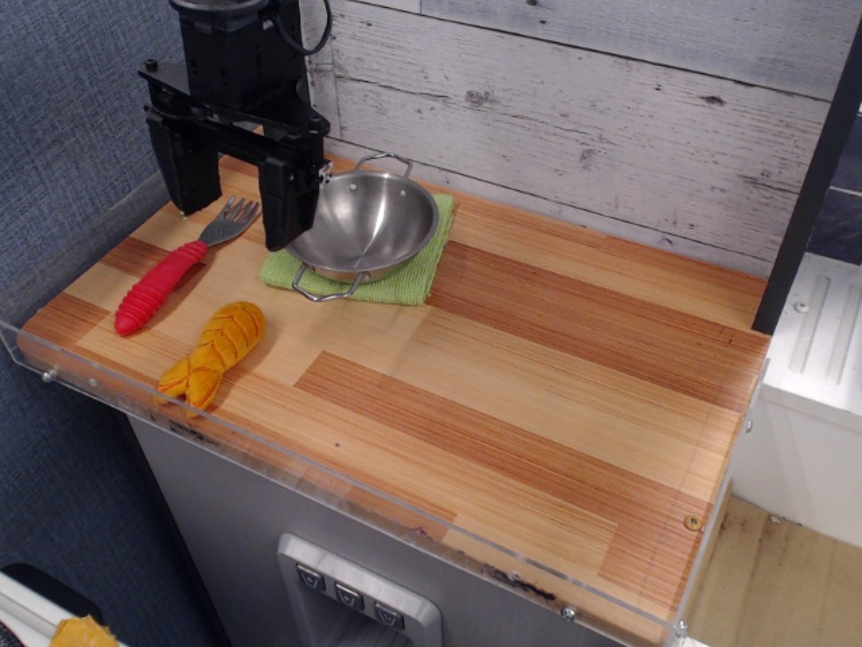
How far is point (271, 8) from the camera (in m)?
0.34
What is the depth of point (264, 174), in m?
0.35
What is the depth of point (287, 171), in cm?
34.4
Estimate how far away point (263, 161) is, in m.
0.35
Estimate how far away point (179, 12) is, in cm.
31.5
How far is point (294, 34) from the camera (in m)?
0.35
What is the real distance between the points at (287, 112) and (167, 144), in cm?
6.6
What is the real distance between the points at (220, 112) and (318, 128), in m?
0.04
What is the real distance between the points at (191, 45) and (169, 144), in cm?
5.4
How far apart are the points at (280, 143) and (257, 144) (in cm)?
1.7
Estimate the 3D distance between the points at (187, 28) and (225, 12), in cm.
2.6
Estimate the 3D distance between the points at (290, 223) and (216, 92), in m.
0.06
